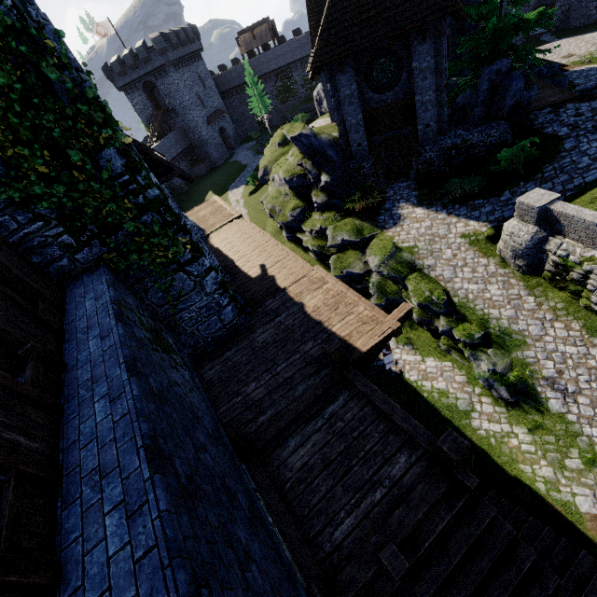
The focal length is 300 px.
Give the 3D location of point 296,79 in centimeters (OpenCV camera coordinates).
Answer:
(-40, -3753, 5122)

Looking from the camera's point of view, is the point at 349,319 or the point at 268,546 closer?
the point at 268,546

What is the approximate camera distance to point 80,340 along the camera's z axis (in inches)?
193

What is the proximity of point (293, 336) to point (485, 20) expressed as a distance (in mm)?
18770

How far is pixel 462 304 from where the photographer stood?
13.0 meters

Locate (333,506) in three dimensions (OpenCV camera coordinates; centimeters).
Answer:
(65, 387, 554)

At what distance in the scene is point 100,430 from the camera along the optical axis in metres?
3.35

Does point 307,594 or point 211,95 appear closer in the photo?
point 307,594

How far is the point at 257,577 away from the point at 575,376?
12.4 m

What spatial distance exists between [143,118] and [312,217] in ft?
147

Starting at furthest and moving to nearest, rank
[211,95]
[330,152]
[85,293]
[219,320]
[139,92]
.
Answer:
[211,95] > [139,92] > [330,152] > [219,320] > [85,293]

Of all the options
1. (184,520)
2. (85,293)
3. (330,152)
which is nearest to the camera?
(184,520)

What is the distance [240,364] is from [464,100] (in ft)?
61.8

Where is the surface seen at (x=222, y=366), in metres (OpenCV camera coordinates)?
(-2.28, 2.03, 8.95)

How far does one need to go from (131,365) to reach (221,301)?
16.8 feet

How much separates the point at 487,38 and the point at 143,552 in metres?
22.4

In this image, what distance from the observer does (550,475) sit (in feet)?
30.4

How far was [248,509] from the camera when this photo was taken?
166 inches

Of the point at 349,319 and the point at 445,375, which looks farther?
the point at 445,375

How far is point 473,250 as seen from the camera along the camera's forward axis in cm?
1434

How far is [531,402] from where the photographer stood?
10.6 metres

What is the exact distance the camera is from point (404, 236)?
1614 cm

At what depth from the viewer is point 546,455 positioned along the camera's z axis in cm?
962
